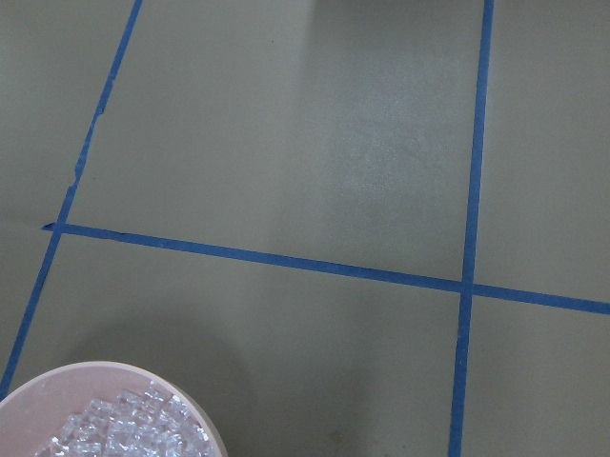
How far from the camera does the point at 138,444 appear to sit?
348mm

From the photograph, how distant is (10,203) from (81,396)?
0.23m

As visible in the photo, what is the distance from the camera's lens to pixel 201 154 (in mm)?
457

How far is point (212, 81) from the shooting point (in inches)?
18.96

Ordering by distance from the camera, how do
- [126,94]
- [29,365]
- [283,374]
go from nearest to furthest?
[283,374]
[29,365]
[126,94]

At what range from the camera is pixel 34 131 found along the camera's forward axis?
1.594 ft

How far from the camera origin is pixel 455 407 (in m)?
0.36

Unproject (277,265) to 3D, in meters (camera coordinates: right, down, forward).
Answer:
(-0.027, 0.036, 0.415)

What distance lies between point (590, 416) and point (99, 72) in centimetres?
58.7

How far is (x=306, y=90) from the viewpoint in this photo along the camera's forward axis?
1.529 feet

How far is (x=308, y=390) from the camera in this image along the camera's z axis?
0.38 metres

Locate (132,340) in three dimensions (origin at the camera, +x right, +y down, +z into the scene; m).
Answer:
(-0.160, 0.105, 0.408)

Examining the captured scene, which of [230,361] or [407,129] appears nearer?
[230,361]

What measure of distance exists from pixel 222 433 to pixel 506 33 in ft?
1.58

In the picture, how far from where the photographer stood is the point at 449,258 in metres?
0.40

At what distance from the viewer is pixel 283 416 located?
1.234 feet

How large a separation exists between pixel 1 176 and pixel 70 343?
205 millimetres

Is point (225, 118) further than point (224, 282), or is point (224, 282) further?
point (225, 118)

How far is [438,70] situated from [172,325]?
0.37 m

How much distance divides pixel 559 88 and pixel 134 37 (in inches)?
18.28

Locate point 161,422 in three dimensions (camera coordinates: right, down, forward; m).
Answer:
(-0.115, 0.155, 0.350)

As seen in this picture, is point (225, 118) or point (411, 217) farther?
point (225, 118)

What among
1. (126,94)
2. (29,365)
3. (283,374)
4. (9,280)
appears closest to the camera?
(283,374)
